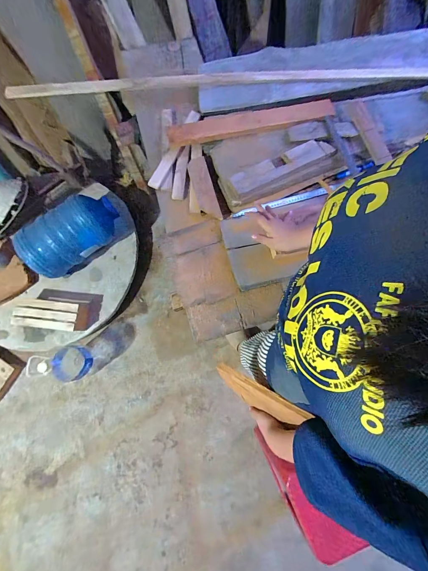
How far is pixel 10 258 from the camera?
4.772 feet

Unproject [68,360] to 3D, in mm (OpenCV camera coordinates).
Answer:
(-667, 347, 1257)

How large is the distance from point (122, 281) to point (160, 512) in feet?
3.704

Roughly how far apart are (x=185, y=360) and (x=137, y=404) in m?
0.312

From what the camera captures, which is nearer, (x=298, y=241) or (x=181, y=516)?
(x=298, y=241)

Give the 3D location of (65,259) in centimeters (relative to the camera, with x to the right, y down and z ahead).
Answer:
(-70.1, -12.5, 128.9)

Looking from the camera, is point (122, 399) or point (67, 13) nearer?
point (67, 13)

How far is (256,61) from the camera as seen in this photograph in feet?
3.089

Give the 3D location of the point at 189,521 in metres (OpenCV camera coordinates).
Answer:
(-0.113, 1.108, 1.273)

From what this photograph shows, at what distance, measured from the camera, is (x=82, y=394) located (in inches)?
55.15

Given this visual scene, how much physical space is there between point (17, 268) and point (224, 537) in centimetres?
164.5

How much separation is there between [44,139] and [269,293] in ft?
4.779

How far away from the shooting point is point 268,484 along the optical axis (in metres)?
1.301

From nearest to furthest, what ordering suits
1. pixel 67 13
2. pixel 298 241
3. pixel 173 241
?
pixel 298 241, pixel 173 241, pixel 67 13

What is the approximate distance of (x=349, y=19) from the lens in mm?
1493

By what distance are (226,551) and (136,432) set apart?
66.7 centimetres

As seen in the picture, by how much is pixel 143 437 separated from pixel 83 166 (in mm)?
1460

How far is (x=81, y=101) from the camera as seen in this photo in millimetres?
1336

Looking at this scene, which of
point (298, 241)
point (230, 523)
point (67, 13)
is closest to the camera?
point (298, 241)

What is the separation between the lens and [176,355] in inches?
56.99

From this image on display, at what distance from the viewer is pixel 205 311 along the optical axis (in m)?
0.781

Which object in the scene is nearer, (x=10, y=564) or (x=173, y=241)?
(x=173, y=241)

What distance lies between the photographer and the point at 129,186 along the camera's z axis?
1670 mm
